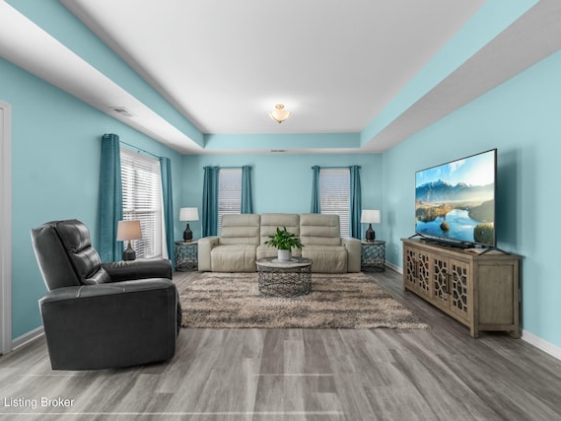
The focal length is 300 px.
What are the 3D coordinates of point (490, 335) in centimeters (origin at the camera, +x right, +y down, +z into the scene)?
(189, 113, 272)

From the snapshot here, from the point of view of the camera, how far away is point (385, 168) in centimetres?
625

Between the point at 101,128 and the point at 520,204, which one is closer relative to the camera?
the point at 520,204

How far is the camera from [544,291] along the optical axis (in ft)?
8.01

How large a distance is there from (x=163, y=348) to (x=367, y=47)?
304 cm

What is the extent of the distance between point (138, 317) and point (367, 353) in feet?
5.74

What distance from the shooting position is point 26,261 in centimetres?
264

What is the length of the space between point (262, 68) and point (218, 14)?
935mm

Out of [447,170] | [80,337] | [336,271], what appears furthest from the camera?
[336,271]

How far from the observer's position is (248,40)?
265 centimetres

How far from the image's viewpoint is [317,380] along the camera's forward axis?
2.03 metres

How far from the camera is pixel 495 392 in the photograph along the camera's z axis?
6.19 ft

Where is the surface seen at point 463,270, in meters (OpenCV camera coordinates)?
(1.71, 0.56, 2.82)

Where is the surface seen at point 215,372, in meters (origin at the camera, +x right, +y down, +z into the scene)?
(-0.46, 1.14, 2.13)

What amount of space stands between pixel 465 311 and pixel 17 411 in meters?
3.39

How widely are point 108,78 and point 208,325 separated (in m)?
2.50

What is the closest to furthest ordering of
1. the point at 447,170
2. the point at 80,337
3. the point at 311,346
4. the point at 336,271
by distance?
the point at 80,337, the point at 311,346, the point at 447,170, the point at 336,271

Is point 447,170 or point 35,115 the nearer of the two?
point 35,115

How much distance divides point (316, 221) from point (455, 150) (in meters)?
2.86

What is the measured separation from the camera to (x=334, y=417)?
5.44 ft

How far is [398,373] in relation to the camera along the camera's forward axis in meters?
2.11

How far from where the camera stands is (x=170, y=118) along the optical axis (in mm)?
4224

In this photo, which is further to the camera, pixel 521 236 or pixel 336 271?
pixel 336 271
